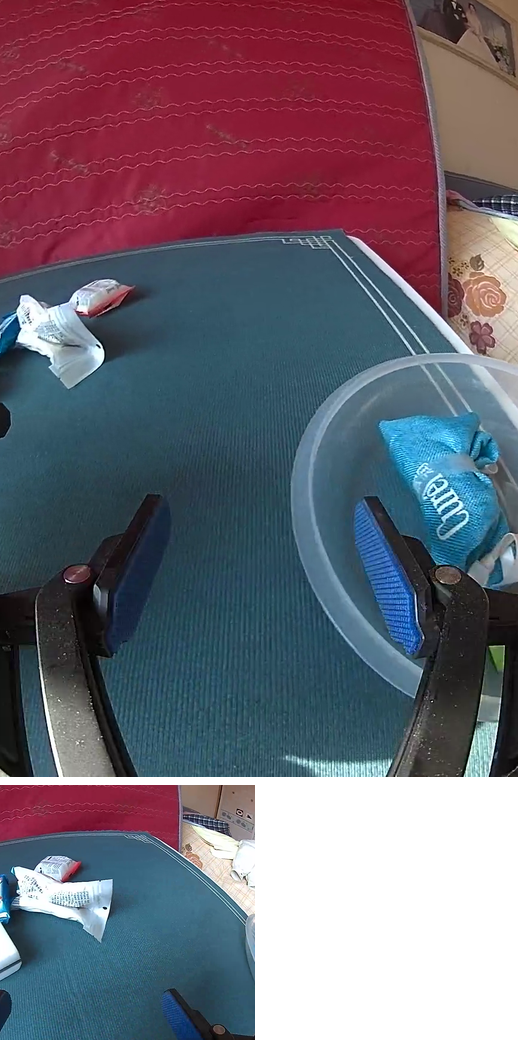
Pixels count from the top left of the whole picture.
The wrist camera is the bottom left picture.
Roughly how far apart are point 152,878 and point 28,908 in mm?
240

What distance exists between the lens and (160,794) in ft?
2.246

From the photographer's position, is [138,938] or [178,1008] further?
[138,938]

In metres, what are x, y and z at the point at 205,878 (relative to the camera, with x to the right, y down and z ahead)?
(0.203, -0.091, 0.436)

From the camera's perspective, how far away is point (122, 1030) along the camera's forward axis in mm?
138

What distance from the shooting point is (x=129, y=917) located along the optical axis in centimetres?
25.4

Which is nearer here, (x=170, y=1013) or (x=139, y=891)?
(x=170, y=1013)

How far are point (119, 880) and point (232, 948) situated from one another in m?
0.223

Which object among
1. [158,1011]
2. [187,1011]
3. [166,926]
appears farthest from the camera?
[166,926]

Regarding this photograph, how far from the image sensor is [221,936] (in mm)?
274

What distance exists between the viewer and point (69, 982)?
161 millimetres

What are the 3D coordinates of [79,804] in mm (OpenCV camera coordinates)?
(-137, -366, 523)

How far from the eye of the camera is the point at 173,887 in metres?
0.352

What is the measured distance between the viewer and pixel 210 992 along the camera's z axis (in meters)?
0.190

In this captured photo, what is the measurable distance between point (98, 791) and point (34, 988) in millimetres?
635

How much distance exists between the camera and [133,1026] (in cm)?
14.2

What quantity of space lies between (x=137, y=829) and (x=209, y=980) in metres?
0.638
